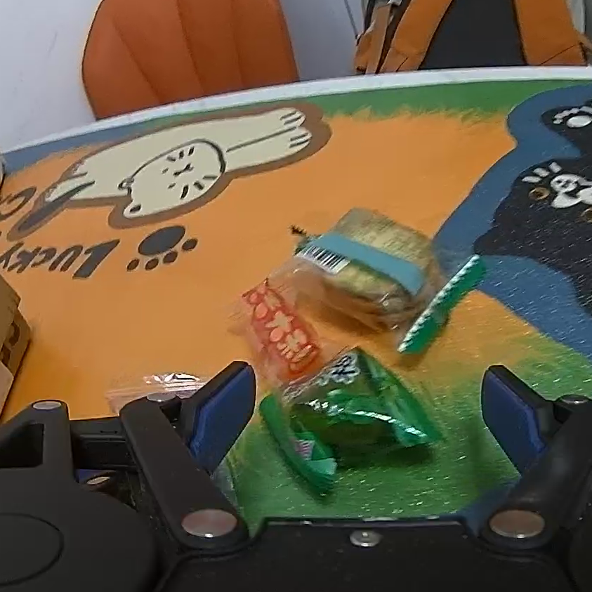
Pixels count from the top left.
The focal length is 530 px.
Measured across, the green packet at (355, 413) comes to 4.7 cm.
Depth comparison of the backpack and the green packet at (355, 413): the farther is the backpack.
